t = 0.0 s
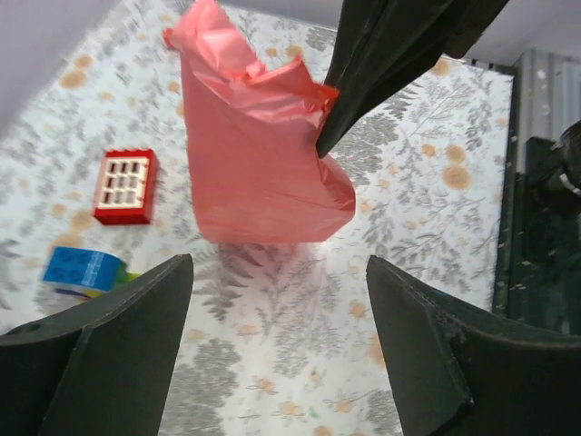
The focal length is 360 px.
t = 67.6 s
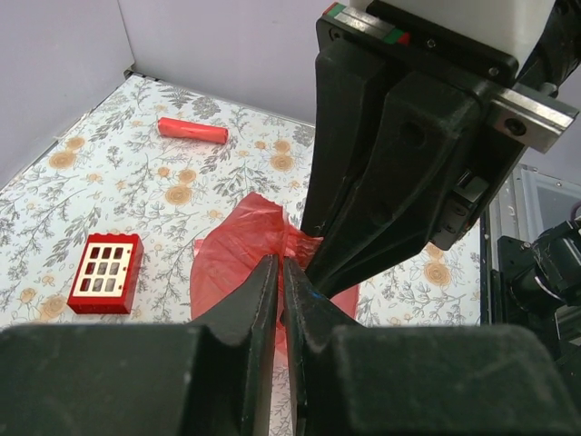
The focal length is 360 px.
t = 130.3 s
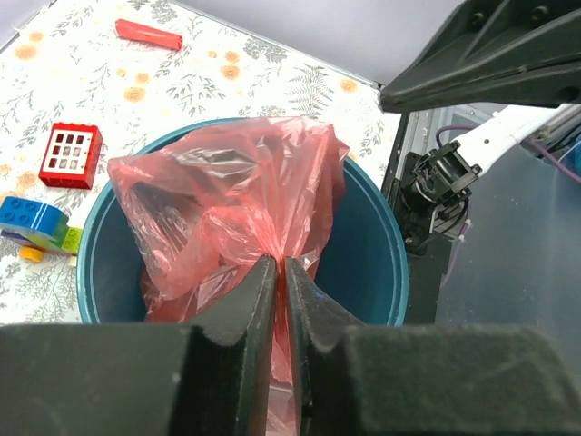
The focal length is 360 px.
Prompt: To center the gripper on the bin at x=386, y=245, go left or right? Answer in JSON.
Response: {"result": "right"}

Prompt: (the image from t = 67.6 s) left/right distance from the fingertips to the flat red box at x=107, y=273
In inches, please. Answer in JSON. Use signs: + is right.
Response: {"right_in": -8.4}

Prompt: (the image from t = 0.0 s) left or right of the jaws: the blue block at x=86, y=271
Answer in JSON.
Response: {"result": "left"}

